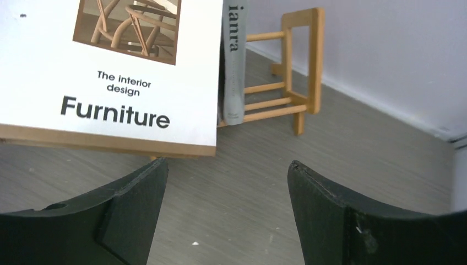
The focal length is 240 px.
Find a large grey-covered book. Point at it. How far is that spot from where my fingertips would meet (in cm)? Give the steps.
Where the fingertips would meet: at (225, 164), depth ≈ 14.9 cm
Large grey-covered book: at (231, 15), depth ≈ 34.3 cm
Ahead = object depth − fingertip depth = 34.3 − 14.9 = 19.4 cm
Right of the fingertips ≈ 0.4 cm
Down from the fingertips ≈ -19.2 cm
Total distance = √(ahead² + right² + down²) = √(19.4² + 0.4² + (-19.2)²) = 27.3 cm
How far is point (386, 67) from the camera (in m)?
0.57
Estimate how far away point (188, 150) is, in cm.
18.9
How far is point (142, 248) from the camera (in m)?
0.11
